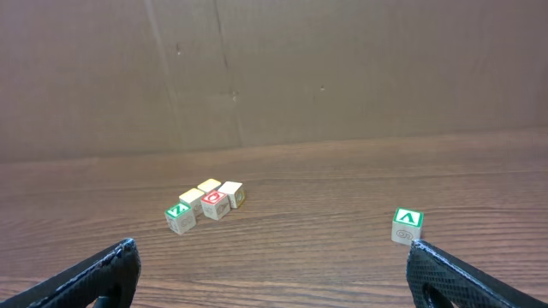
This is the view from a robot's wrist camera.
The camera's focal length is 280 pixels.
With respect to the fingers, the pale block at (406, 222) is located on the right.
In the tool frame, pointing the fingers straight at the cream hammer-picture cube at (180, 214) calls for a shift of 13.1 cm left and 17.1 cm down.
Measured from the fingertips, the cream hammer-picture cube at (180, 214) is 32.8 cm away.
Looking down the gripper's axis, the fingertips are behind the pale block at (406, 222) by 18.2 cm.
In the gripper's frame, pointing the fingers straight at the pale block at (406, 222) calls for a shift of 15.2 cm right and 13.0 cm down.
